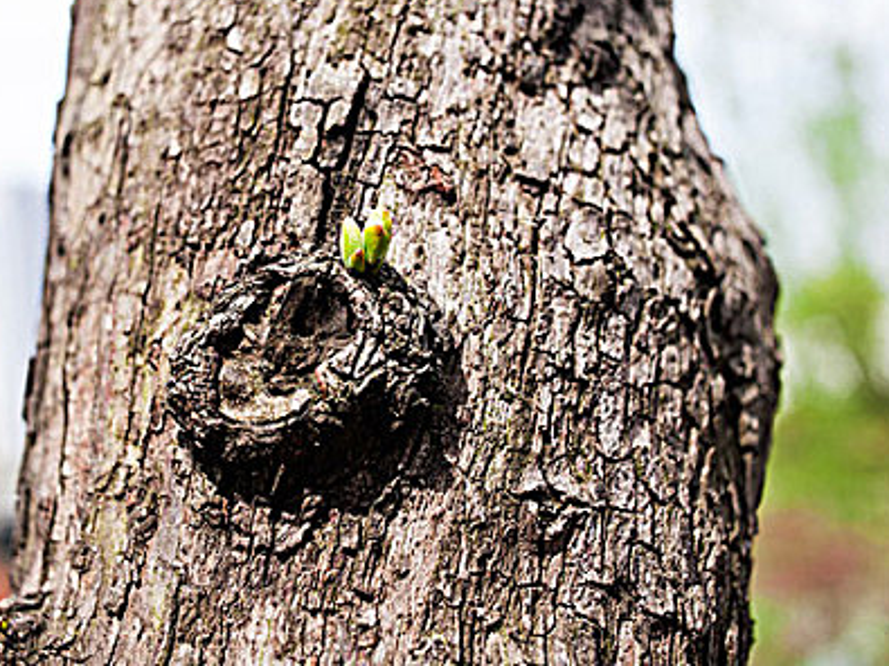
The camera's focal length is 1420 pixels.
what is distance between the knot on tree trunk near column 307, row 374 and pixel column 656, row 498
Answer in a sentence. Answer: As the crow flies, the knot on tree trunk near column 307, row 374 to pixel column 656, row 498 is 107 millimeters.
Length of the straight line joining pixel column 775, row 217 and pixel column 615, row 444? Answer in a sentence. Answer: Taking depth into account, pixel column 775, row 217 and pixel column 615, row 444 are 189 millimeters apart.
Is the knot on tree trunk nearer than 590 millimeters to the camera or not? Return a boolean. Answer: True
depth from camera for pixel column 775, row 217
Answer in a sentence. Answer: From the lens, pixel column 775, row 217 is about 560 millimeters away.
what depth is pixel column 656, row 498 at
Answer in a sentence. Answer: The camera sees pixel column 656, row 498 at a depth of 411 millimeters.
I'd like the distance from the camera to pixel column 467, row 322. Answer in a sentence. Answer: Seen from the camera, pixel column 467, row 322 lies at a depth of 411 millimeters.
